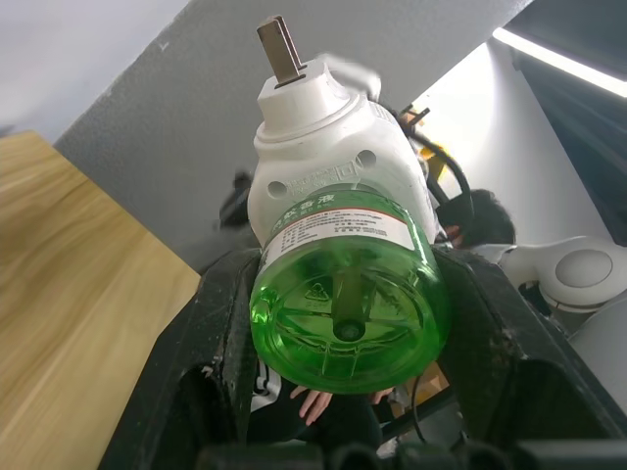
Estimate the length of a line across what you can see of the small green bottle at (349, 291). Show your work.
Actual span ≈ 3.8 cm
Endpoints: (253, 291), (445, 291)
Span in pixels = 445 - 253 = 192 px
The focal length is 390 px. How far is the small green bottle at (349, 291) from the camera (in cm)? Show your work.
Depth = focal length × actual span / span in pixels = 390 × 3.8 / 192 = 7.7 cm
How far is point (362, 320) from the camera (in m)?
0.081
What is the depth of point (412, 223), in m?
0.090
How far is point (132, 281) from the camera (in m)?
0.443
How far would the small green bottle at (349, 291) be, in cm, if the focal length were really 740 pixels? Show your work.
Depth = focal length × actual span / span in pixels = 740 × 3.8 / 192 = 14.6 cm
